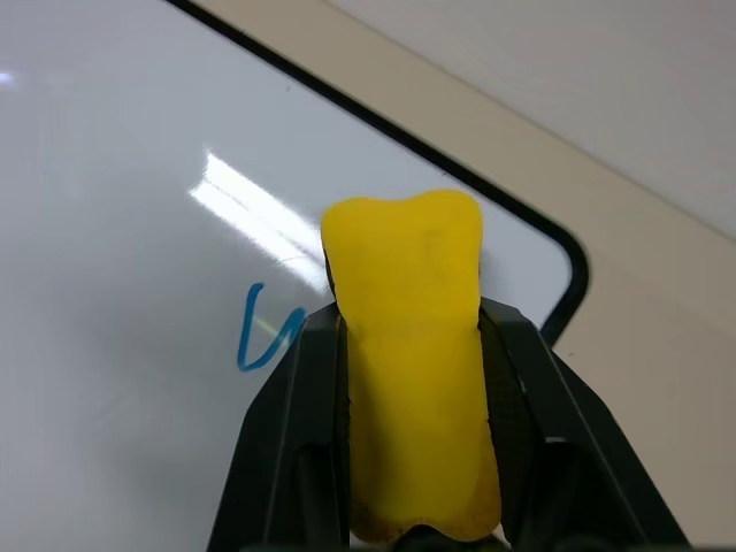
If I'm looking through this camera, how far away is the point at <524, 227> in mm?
144 mm
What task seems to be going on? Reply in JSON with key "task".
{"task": "wiping a marker line off a whiteboard"}
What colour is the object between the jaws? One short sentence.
The object between the jaws is yellow.
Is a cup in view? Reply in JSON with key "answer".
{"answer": "no"}
